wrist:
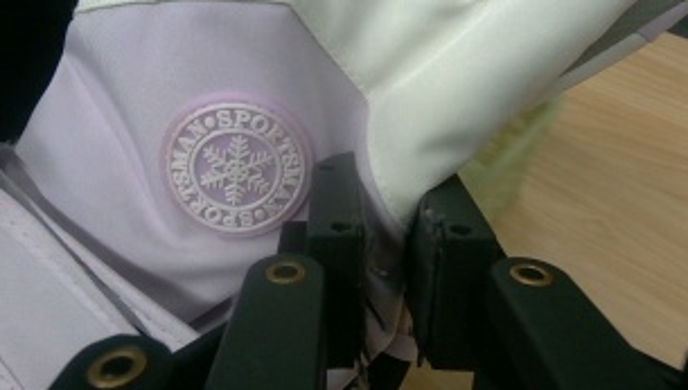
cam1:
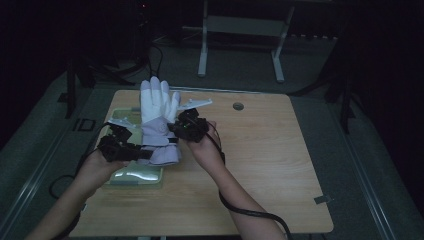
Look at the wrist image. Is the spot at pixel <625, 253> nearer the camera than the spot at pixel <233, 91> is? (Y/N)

N

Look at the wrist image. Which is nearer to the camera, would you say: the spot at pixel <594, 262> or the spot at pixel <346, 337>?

the spot at pixel <346, 337>

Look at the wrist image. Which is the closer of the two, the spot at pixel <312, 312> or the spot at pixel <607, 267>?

the spot at pixel <312, 312>

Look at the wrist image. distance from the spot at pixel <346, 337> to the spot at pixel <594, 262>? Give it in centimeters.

25 cm

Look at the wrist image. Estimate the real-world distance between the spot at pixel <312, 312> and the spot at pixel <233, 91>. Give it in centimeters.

4 cm

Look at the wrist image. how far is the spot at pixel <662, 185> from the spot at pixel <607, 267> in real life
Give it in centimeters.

7 cm

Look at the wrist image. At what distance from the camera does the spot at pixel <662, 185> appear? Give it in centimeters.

31 cm

